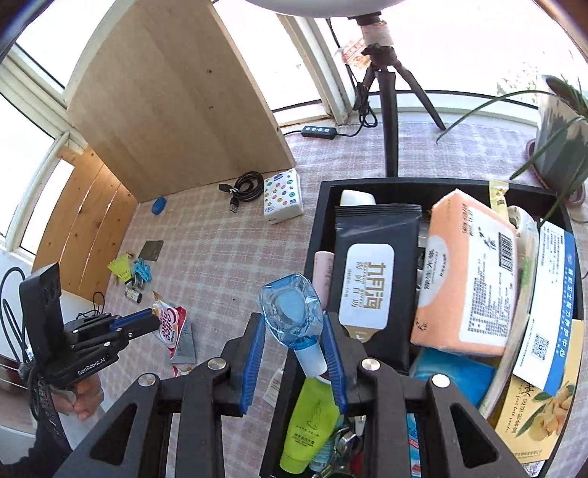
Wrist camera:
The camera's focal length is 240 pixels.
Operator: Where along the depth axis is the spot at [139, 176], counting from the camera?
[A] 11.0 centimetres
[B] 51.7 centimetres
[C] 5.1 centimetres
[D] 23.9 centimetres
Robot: B
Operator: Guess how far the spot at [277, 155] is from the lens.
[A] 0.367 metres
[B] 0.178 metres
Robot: A
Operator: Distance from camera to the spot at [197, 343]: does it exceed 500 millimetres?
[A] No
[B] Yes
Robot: A
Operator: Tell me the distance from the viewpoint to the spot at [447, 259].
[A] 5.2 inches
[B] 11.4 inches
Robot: A
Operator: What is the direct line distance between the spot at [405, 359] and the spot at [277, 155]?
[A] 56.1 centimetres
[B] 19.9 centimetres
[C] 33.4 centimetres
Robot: C
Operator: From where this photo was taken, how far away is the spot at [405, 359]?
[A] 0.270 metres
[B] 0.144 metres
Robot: B
